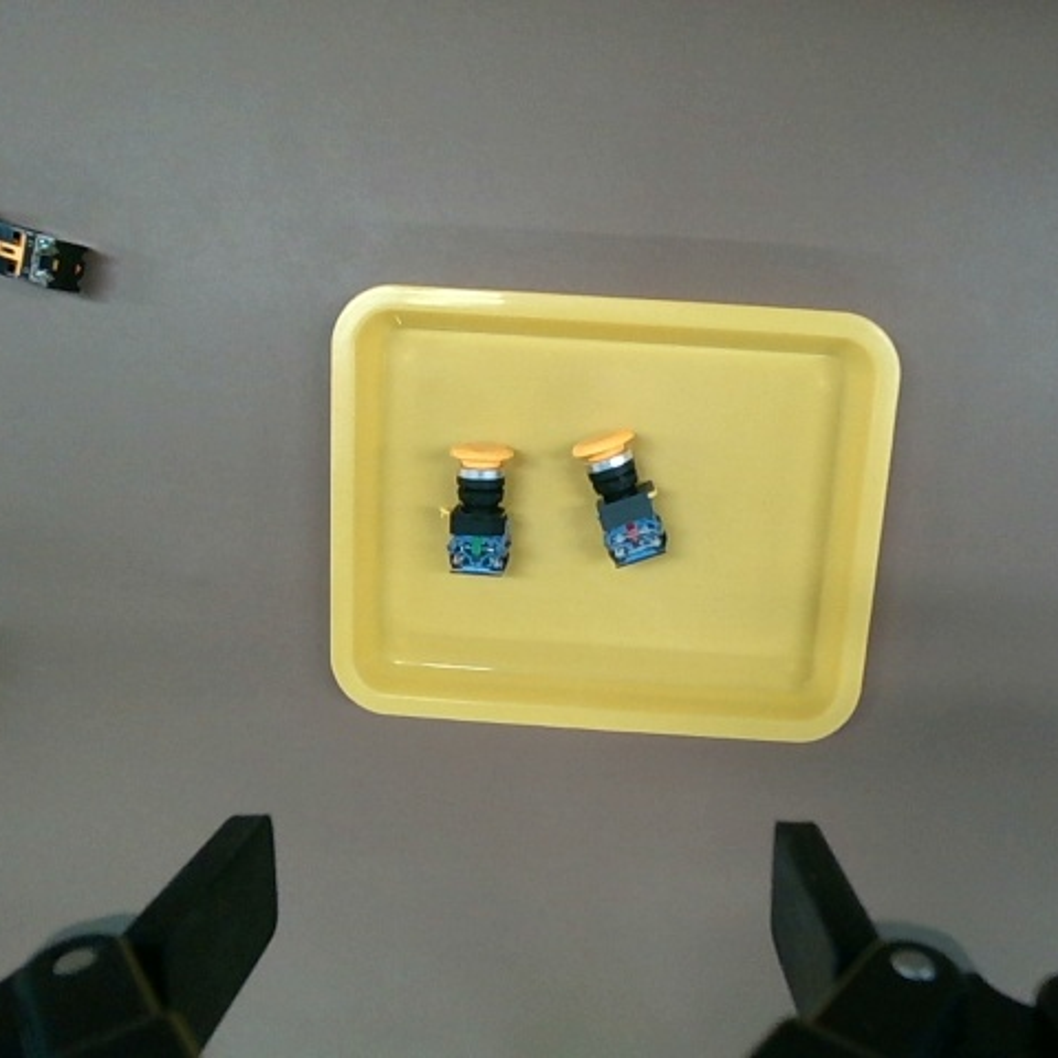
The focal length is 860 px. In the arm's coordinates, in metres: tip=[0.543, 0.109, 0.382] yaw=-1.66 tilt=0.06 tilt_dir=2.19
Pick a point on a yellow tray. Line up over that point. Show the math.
Yellow tray: pixel (732, 638)
Spot straight below the gripper: (592, 534)
Gap right in the image: about 0.090 m
Gap up in the image: about -0.070 m
Image right, in the arm's axes = (cos(yaw), sin(yaw)) = (cos(-1.66), sin(-1.66)) = (-0.089, -0.996)
Image up, in the arm's axes = (-sin(yaw), cos(yaw)) = (0.996, -0.089)
Move = gap right * image right + gap up * image up = 0.090 * (-0.089, -0.996) + (-0.070) * (0.996, -0.089) = (-0.078, -0.083) m
Target = tip + move = (0.543, 0.109) + (-0.078, -0.083) = (0.465, 0.026) m
Length of the move = sqrt((-0.078)^2 + (-0.083)^2) = 0.114 m
Already lined up (within 0.02 m)? 0.114 >= 0.02, so no
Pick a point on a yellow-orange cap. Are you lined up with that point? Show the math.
Yellow-orange cap: pixel (479, 457)
Spot straight below the gripper: (592, 534)
Gap right in the image: about -0.065 m
Gap up in the image: about 0.051 m
Image right, in the arm's axes = (cos(yaw), sin(yaw)) = (cos(-1.66), sin(-1.66)) = (-0.089, -0.996)
Image up, in the arm's axes = (-sin(yaw), cos(yaw)) = (0.996, -0.089)
Move = gap right * image right + gap up * image up = -0.065 * (-0.089, -0.996) + 0.051 * (0.996, -0.089) = (0.057, 0.060) m
Target = tip + move = (0.543, 0.109) + (0.057, 0.060) = (0.600, 0.169) m
Length of the move = sqrt(0.057^2 + 0.060^2) = 0.083 m
Lined up (within 0.02 m)? 0.083 >= 0.02, so no
